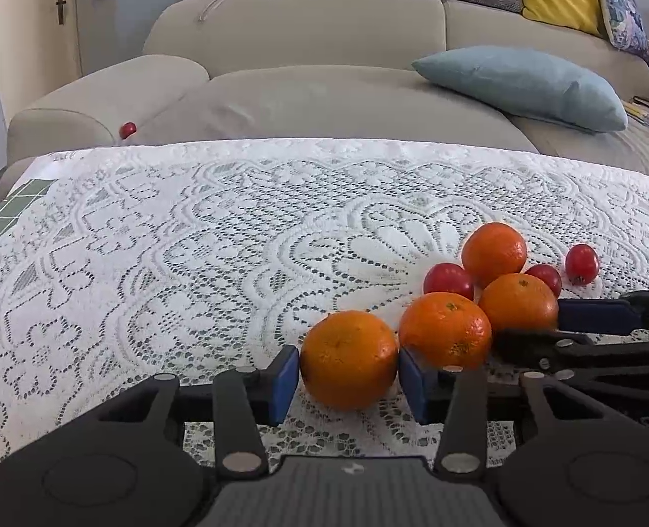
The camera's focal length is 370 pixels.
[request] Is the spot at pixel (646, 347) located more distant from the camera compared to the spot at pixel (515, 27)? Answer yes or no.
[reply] no
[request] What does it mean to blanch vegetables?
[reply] Boil briefly, then chill in ice water
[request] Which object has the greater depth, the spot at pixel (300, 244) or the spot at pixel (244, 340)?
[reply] the spot at pixel (300, 244)
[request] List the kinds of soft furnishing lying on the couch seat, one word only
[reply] Cushion
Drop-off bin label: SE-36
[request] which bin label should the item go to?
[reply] SE-36
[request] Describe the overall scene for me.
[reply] A black gripper with blue-tipped jaws reaches over a table covered in white lace, with one jaw on each side of an orange citrus fruit. More orange fruits and some small red round ones are grouped to the right. Behind the table is a beige couch with a few cushions.
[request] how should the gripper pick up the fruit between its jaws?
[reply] Close slowly with light, even pressure
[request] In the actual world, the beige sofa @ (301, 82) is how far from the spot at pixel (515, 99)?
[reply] 43.5 centimeters
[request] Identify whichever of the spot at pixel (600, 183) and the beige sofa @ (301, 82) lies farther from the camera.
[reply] the beige sofa @ (301, 82)
